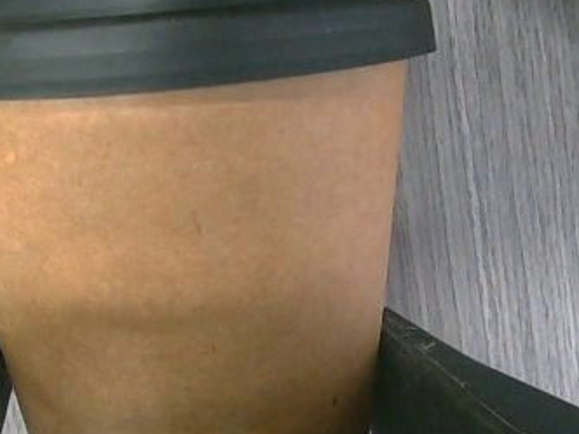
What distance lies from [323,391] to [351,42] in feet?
0.177

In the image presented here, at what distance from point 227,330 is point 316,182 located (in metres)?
0.024

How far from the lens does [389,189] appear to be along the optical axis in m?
0.108

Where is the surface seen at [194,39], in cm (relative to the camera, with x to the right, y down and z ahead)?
(-1.1, -2.0, 7.5)

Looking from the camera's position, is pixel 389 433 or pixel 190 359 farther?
pixel 389 433

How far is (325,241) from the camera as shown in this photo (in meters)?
0.096

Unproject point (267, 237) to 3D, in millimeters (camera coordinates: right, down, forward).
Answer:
(-3, 3, 91)

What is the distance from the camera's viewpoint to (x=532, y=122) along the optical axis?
0.612ft

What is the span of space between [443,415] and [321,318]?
23 mm

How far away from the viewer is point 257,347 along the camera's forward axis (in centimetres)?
9.7

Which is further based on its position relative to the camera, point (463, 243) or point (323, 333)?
point (463, 243)

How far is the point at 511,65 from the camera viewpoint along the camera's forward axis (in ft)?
0.605

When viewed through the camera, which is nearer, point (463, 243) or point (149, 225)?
point (149, 225)

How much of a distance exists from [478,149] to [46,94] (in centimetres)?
13.1

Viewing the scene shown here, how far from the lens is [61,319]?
0.308 feet

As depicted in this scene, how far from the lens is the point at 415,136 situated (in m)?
0.180

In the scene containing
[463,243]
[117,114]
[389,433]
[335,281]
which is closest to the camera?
[117,114]

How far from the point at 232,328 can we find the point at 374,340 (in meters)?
0.036

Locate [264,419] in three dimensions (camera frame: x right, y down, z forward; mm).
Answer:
(-4, 31, 102)

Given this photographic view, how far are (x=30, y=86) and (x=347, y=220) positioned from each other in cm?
4.7

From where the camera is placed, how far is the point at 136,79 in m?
0.075

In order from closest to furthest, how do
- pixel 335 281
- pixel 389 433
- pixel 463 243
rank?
pixel 335 281 < pixel 389 433 < pixel 463 243

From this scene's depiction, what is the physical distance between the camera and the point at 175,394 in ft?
0.318
